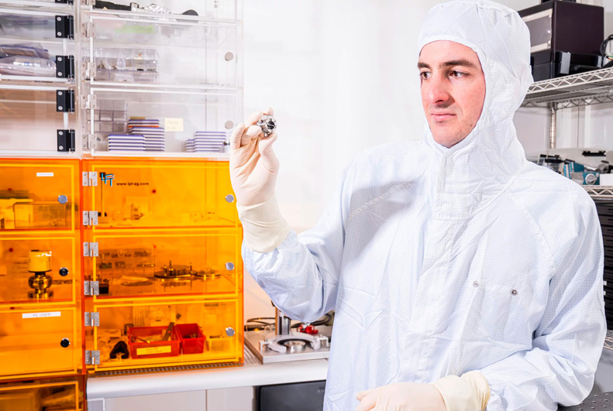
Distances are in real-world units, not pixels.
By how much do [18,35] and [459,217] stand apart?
2150 mm

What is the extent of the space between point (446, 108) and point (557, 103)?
202cm

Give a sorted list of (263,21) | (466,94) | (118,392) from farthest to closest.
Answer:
(263,21) → (118,392) → (466,94)

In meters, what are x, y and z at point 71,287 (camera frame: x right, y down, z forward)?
(-0.99, 0.35, 2.36)

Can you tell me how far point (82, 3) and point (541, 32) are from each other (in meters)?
2.02

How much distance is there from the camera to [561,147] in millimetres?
3037

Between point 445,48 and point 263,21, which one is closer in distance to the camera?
point 445,48

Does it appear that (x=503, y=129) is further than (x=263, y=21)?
No

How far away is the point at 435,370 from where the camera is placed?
4.18ft

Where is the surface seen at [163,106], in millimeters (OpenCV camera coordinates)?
(-704, -490, 2752)

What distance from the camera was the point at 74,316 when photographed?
7.73 feet

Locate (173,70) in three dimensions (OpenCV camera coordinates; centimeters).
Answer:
(-66, -67, 277)

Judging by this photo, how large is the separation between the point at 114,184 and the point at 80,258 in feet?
1.12

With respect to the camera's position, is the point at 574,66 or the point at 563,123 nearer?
the point at 574,66

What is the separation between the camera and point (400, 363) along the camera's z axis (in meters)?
1.29

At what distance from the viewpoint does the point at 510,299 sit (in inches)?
49.7

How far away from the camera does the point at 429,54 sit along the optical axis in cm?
130

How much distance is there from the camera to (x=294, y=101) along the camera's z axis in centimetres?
297

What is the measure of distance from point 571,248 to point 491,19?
1.80 feet

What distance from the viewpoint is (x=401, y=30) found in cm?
313

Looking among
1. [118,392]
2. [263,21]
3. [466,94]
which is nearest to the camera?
[466,94]

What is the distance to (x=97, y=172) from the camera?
7.64ft

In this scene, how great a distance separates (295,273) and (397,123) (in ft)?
6.73
